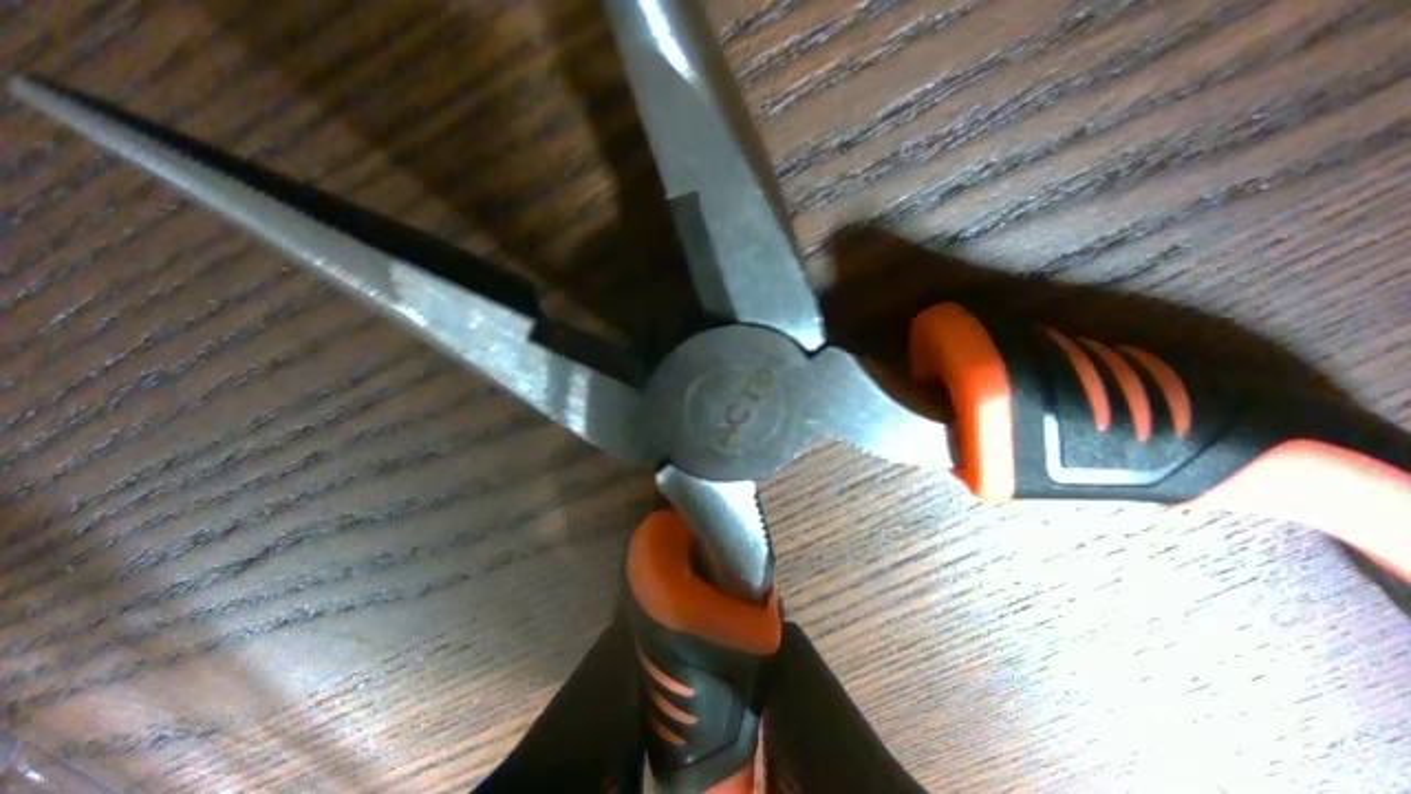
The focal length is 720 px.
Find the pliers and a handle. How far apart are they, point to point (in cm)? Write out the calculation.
Pliers: pixel (1085, 420), depth ≈ 6.4 cm
Handle: pixel (708, 636), depth ≈ 7.0 cm
Difference across the image ≈ 4.0 cm
Depth difference = 7.0 - 6.4 = 0.6 cm
Distance = √(difference across the image² + depth difference²) = √(4.0² + 0.6²) = 4.0 cm
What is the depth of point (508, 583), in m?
0.090
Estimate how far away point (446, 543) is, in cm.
8.6
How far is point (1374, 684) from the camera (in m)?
0.112
